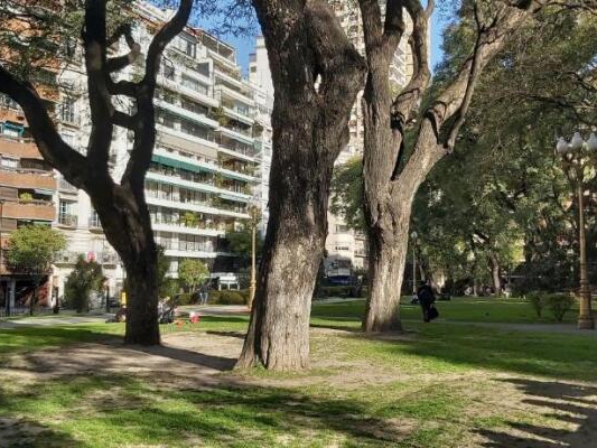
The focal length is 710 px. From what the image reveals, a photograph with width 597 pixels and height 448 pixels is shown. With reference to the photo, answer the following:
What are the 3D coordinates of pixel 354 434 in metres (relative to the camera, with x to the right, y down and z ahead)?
(0.50, 1.86, 6.28)

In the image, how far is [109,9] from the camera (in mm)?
16937

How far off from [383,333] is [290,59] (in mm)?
8373

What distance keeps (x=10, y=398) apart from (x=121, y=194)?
19.7 ft

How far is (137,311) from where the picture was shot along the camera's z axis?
43.8 feet

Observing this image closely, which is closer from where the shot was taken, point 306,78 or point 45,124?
point 306,78

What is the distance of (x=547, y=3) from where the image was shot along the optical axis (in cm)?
1475

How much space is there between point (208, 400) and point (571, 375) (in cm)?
551

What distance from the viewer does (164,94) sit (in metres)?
21.3

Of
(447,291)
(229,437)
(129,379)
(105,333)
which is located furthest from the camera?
(447,291)

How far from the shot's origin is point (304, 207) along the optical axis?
9665mm

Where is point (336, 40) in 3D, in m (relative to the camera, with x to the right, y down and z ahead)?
(0.52, -2.51, 9.72)

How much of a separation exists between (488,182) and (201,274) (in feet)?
123

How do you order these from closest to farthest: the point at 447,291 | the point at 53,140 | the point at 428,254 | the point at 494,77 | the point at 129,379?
the point at 129,379 < the point at 53,140 < the point at 494,77 < the point at 428,254 < the point at 447,291

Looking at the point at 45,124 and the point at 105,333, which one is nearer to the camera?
the point at 45,124

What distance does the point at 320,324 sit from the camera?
20318mm

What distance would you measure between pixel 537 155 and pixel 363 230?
15707mm

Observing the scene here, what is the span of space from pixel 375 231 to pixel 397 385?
719 centimetres

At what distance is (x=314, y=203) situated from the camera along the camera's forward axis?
9674 millimetres

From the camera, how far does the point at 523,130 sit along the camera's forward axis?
2308 cm

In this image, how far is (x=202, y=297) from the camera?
56010mm

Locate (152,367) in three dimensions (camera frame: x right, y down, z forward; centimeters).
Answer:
(-215, 213, 1045)

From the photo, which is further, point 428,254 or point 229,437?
point 428,254
